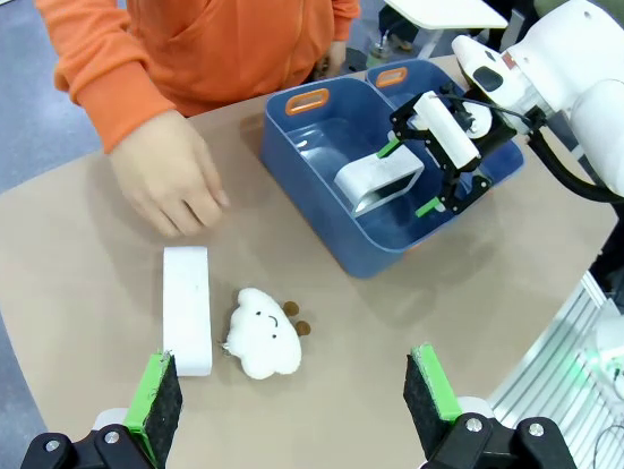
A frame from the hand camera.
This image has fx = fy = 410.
Which sits closer to the camera, the desk near 69,266 or the surface at 597,20, in this frame? Tell me briefly.
Looks like the surface at 597,20.

Which sits closer to the camera, the surface at 1,105 or the plush toy near 264,337, in this frame? Tell me briefly.
Looks like the plush toy near 264,337.

Which sits closer to the camera, the surface at 76,110 or the surface at 278,117, in this frame? Tell me briefly.
Looks like the surface at 278,117.

Which sits closer to the camera, the surface at 292,278 or the surface at 306,152, in this frame? Tell me briefly.
Looks like the surface at 292,278.

Estimate depth: the surface at 215,24. Tell me briefly.
55.0 cm or so.

